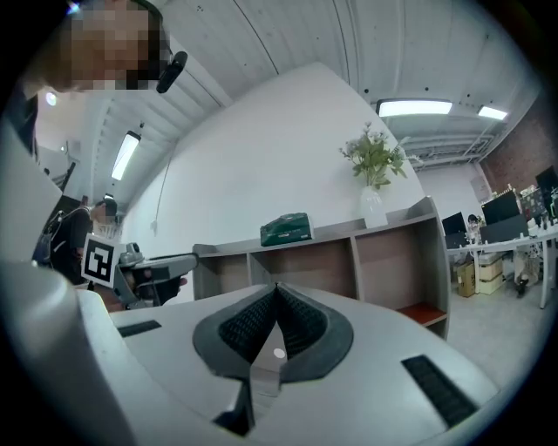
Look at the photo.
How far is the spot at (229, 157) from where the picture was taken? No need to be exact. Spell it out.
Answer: eighty centimetres
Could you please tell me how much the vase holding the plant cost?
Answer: I'm sorry, but the price of the vase can't be told from the photo.
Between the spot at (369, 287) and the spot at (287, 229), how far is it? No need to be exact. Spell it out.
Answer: thirty-four centimetres
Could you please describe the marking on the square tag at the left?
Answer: A black-and-white blocky marker pattern
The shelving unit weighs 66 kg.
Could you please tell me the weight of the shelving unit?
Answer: The shelving unit weighs 66 kg.
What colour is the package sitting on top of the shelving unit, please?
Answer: The package on top of the shelving unit is dark green.
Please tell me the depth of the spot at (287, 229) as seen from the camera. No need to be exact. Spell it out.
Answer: thirty-nine centimetres
